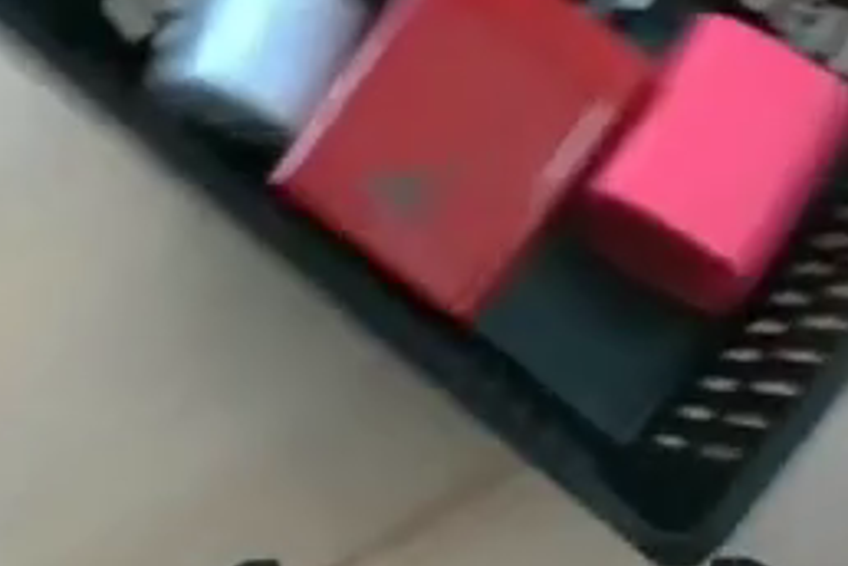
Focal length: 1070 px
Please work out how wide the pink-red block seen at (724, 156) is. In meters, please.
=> The width of the pink-red block seen at (724, 156) is 0.03 meters.
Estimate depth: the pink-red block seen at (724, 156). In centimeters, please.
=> The range from the camera to the pink-red block seen at (724, 156) is 18 centimeters.
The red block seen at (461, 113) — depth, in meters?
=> The z-distance from the camera to the red block seen at (461, 113) is 0.19 meters.
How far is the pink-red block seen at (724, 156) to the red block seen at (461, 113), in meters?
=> Straight-line distance, the pink-red block seen at (724, 156) to the red block seen at (461, 113): 0.05 meters.
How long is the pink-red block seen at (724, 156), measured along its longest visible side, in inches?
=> Measured along its longest side, the pink-red block seen at (724, 156) is about 2 inches.
